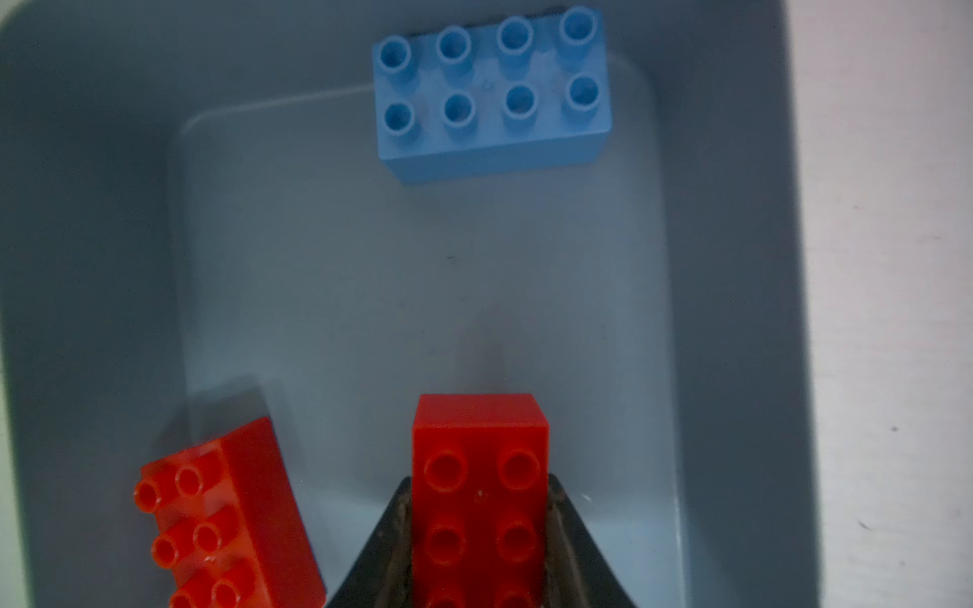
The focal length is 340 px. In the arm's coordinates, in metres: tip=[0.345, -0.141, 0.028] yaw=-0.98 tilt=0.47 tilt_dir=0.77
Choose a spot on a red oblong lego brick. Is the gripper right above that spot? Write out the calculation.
Red oblong lego brick: at (480, 475)
Going straight down, the gripper lands at: (481, 492)
Error right in the picture ≈ 0.001 m
Error up in the picture ≈ 0.012 m
Picture right, in the arm's axes = (cos(yaw), sin(yaw)) = (cos(-0.98), sin(-0.98)) = (0.557, -0.830)
Picture up, in the arm's axes = (-sin(yaw), cos(yaw)) = (0.830, 0.557)
Move = error right * picture right + error up * picture up = 0.001 * (0.557, -0.830) + 0.012 * (0.830, 0.557) = (0.011, 0.006) m
New position = tip + move = (0.345, -0.141) + (0.011, 0.006) = (0.356, -0.135) m
Distance to move = sqrt(0.011^2 + 0.006^2) = 0.013 m
Lined up (within 0.02 m)? 0.013 < 0.02, so yes
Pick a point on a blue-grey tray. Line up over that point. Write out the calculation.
Blue-grey tray: at (89, 264)
Going straight down, the gripper lands at: (481, 492)
Error right in the picture ≈ -0.118 m
Error up in the picture ≈ 0.060 m
Picture right, in the arm's axes = (cos(yaw), sin(yaw)) = (cos(-0.98), sin(-0.98)) = (0.557, -0.830)
Picture up, in the arm's axes = (-sin(yaw), cos(yaw)) = (0.830, 0.557)
Move = error right * picture right + error up * picture up = -0.118 * (0.557, -0.830) + 0.060 * (0.830, 0.557) = (-0.016, 0.131) m
New position = tip + move = (0.345, -0.141) + (-0.016, 0.131) = (0.329, -0.010) m
Distance to move = sqrt((-0.016)^2 + 0.131^2) = 0.132 m
Lined up to begin with (within 0.02 m)? 0.132 >= 0.02, so no
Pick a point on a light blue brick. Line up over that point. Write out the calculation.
Light blue brick: at (492, 89)
Going straight down, the gripper lands at: (481, 492)
Error right in the picture ≈ 0.004 m
Error up in the picture ≈ 0.102 m
Picture right, in the arm's axes = (cos(yaw), sin(yaw)) = (cos(-0.98), sin(-0.98)) = (0.557, -0.830)
Picture up, in the arm's axes = (-sin(yaw), cos(yaw)) = (0.830, 0.557)
Move = error right * picture right + error up * picture up = 0.004 * (0.557, -0.830) + 0.102 * (0.830, 0.557) = (0.087, 0.053) m
New position = tip + move = (0.345, -0.141) + (0.087, 0.053) = (0.432, -0.088) m
Distance to move = sqrt(0.087^2 + 0.053^2) = 0.102 m
Lined up to begin with (within 0.02 m)? 0.102 >= 0.02, so no
